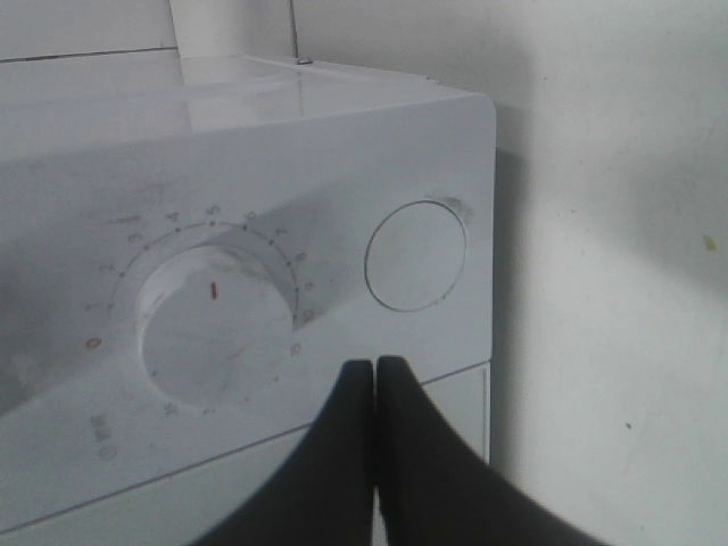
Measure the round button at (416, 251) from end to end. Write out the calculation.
Actual span ≈ 3.6 cm
Edges: (416, 200), (416, 311)
Apparent span = 311 − 200 = 111 px
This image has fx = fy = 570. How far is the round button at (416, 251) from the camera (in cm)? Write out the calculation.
Depth = focal length × actual span ÷ apparent span = 570 × 3.6 ÷ 111 = 18.5 cm
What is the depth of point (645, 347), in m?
0.152
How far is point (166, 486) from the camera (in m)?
0.166
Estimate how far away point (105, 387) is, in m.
0.148
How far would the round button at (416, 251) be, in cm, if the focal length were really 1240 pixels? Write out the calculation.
Depth = focal length × actual span ÷ apparent span = 1240 × 3.6 ÷ 111 = 40.2 cm
